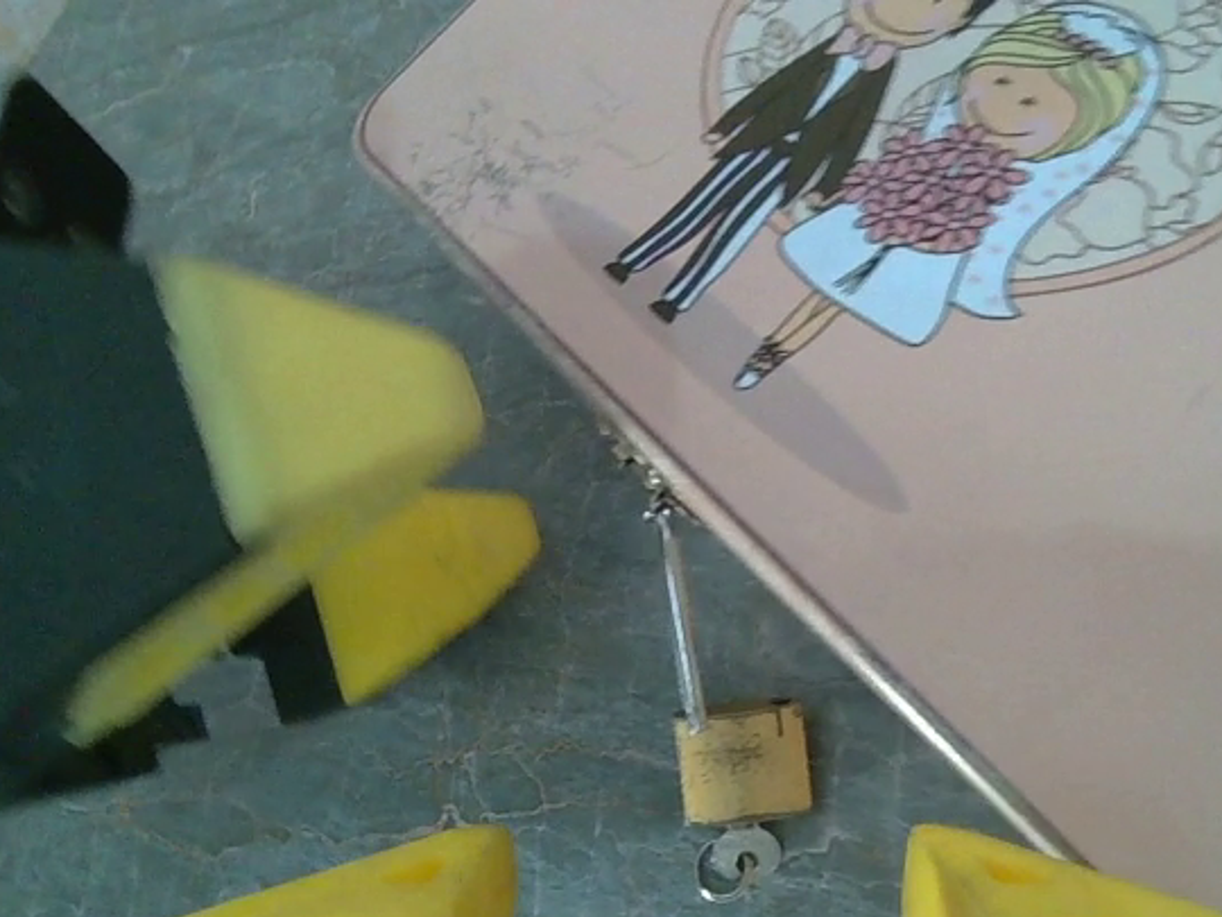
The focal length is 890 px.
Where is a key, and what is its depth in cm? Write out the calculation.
Location: (738, 861)
Edge pixels: (697, 886), (773, 836)
Apparent size = √((773 - 697)² + (886 - 836)²) = 91 px
True size ≈ 2.3 cm
Depth = focal length × true size / apparent size = 890 × 2.3 / 91 = 22.5 cm
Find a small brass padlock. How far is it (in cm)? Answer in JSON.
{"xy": [743, 764], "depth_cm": 20.3}
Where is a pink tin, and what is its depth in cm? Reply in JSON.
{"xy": [1062, 501], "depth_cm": 13.0}
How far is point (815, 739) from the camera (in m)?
0.22
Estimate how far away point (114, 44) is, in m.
0.44
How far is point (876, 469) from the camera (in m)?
0.14
